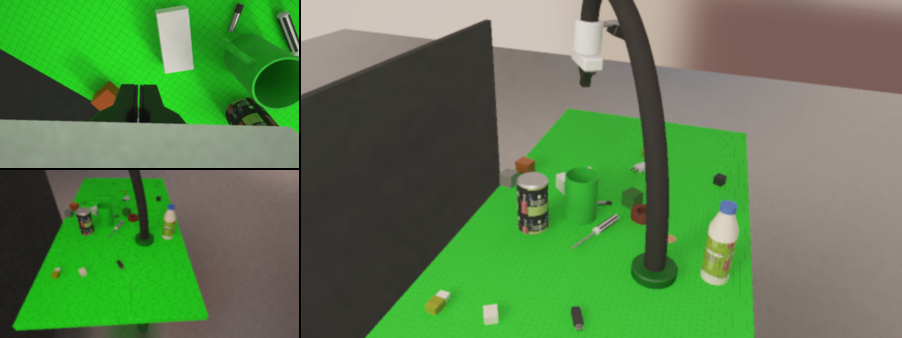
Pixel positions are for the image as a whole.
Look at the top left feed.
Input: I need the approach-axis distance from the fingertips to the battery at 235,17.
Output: 23.5cm.
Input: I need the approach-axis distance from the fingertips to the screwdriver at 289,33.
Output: 22.8cm.
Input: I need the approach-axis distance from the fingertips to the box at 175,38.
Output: 21.0cm.
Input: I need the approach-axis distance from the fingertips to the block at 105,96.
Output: 21.8cm.
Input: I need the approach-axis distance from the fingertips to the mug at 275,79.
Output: 19.9cm.
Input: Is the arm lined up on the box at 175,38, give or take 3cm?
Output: no
